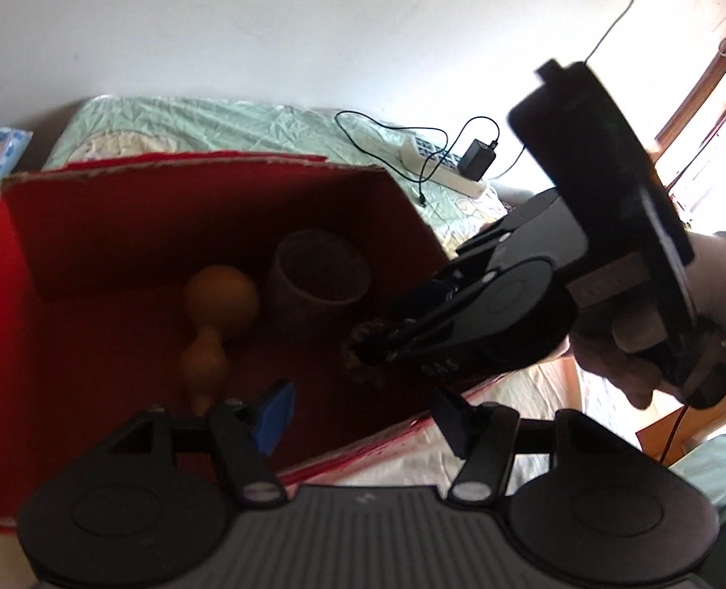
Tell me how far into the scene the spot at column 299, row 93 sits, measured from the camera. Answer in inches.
The spot at column 299, row 93 appears at a camera distance of 21.6 in.
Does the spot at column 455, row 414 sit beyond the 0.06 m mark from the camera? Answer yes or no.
Yes.
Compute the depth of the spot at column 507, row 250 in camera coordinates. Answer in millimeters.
From the lens, the spot at column 507, row 250 is about 130 mm away.
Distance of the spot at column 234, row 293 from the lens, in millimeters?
From where the picture was taken, the spot at column 234, row 293 is about 244 mm away.
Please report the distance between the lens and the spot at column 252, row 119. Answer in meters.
The camera sees the spot at column 252, row 119 at a depth of 0.490 m.
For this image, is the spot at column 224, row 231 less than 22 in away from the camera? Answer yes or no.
Yes.
